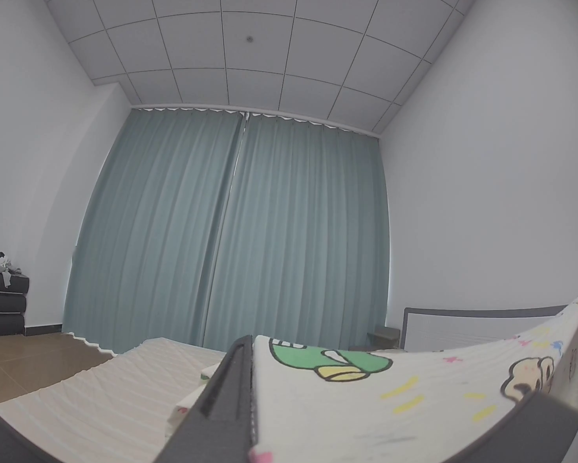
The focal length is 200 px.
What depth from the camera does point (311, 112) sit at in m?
2.284

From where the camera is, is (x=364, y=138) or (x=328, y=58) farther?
(x=364, y=138)

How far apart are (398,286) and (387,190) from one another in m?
1.091

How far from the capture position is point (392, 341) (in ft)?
5.302

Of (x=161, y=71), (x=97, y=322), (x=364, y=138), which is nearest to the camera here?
(x=97, y=322)

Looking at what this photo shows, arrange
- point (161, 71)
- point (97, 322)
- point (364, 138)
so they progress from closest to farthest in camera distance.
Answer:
point (97, 322)
point (161, 71)
point (364, 138)

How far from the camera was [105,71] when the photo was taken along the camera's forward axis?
1373mm

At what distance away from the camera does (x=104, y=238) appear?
59.97 inches

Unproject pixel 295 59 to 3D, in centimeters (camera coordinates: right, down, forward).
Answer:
(12.4, -163.3, 160.8)

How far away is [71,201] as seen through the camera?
4.302 feet

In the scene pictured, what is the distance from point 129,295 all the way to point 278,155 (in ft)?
6.790

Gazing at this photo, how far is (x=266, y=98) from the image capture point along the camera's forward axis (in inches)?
82.63

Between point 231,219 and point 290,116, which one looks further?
point 290,116

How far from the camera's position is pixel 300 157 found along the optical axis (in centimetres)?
219.3

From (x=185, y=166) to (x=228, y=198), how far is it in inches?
23.89

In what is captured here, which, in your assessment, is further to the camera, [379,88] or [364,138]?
[364,138]

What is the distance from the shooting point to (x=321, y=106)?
217.2 centimetres

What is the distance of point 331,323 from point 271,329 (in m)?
0.558

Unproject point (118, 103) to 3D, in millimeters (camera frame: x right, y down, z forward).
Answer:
(-2028, -1627, 1710)

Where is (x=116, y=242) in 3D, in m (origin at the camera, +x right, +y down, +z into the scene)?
(-1.670, 0.106, 1.546)

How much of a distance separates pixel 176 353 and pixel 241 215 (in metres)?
1.279

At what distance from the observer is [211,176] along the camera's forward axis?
192.8cm

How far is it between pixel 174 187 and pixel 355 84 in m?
2.148
